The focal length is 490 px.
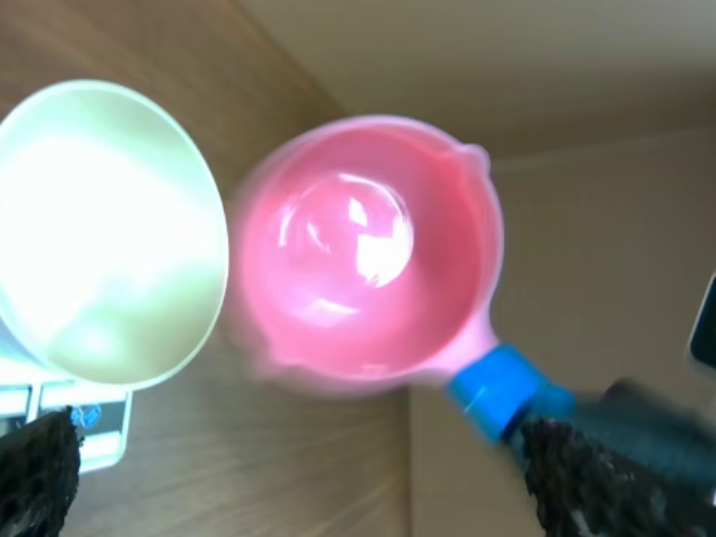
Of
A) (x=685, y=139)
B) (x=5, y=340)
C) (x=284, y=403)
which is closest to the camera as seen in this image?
(x=5, y=340)

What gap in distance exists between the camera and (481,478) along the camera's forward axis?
85.8 cm

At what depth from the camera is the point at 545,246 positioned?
0.823 meters

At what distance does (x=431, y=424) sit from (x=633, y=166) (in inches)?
21.79

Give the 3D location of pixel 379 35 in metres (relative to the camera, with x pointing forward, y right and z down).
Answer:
(0.610, 0.026, -0.293)

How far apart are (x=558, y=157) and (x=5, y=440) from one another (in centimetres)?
90.1

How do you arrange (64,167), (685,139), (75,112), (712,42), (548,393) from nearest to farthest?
(548,393)
(75,112)
(64,167)
(712,42)
(685,139)

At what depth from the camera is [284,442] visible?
0.553 meters

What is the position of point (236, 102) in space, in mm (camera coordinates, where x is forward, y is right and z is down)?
(521, -134, -182)

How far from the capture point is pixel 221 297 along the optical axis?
1.049 feet

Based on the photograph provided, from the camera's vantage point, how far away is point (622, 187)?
796mm

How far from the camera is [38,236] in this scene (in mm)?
274

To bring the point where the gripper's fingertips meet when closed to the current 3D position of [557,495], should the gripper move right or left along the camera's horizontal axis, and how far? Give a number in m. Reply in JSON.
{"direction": "right", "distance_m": 0.047}

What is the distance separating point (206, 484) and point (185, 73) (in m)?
0.387

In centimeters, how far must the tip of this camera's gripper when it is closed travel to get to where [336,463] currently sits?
61.5

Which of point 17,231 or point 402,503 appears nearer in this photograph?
point 17,231

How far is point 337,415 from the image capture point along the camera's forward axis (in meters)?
0.680

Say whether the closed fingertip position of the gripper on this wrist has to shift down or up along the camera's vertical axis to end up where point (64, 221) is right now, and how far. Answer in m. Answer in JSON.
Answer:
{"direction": "up", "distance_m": 0.064}

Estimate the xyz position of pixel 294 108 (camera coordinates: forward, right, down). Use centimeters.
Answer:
(63.9, -8.5, -21.3)

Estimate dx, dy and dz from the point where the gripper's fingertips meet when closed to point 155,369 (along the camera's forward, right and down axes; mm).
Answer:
(176, -108, 24)

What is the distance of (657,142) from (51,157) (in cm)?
84.1

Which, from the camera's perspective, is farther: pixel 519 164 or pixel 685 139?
pixel 519 164

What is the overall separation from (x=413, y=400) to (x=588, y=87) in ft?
1.991

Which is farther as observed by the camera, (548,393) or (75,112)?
(75,112)

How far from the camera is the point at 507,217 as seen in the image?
86.4cm

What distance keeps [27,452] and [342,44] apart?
2.088 ft

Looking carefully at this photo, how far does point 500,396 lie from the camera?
6.21 inches
